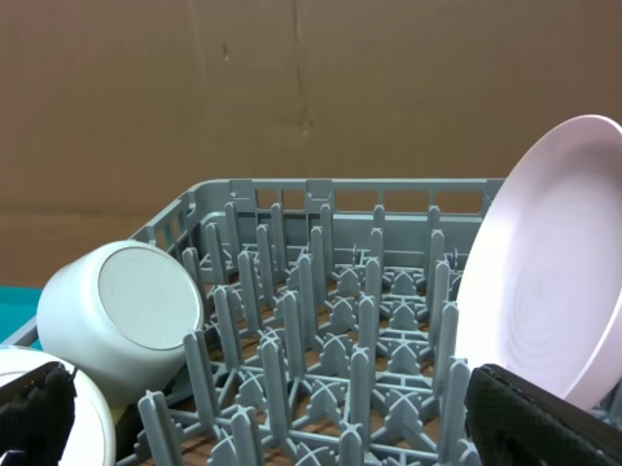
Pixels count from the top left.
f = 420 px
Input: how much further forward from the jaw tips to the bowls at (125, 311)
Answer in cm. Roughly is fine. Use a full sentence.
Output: Along where the gripper points, the separation between its tips and the bowls at (125, 311) is 15 cm.
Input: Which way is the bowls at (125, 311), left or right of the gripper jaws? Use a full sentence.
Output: From the hand's current position, the bowls at (125, 311) is to the left.
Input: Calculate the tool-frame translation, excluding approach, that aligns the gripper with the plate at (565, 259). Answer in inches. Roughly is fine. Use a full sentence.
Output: The in-plane displacement from the gripper axis to the plate at (565, 259) amounts to 7 in to the right and 2 in down.
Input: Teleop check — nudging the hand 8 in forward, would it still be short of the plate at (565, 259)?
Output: nope
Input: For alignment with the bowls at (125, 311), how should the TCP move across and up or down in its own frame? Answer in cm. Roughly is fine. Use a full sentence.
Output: The alignment correction needed for the bowls at (125, 311) in the gripper's frame is 9 cm to the left and 9 cm down.
